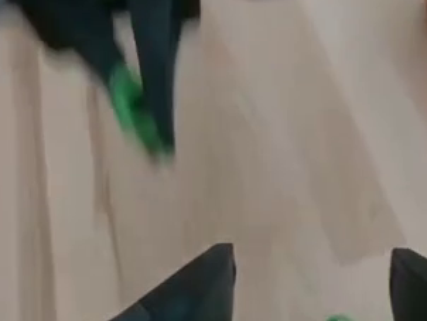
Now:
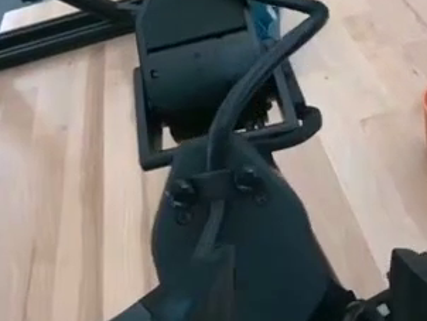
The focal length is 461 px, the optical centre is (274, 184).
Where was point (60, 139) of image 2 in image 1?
out of view
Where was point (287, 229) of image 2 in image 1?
moved
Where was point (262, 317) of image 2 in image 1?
moved
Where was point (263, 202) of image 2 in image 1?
moved
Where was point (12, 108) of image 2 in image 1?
out of view
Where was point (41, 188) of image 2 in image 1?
out of view
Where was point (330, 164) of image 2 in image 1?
[310, 27]
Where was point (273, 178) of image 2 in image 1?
moved
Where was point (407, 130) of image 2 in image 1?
out of view
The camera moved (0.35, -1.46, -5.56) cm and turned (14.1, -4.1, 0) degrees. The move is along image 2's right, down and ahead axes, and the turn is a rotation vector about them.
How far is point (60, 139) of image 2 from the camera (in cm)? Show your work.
In image 1: out of view, so can't triangulate
Estimated depth ≈ 55.2 cm
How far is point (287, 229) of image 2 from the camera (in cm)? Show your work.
In image 1: it moved, so can't triangulate
Estimated depth ≈ 16.6 cm
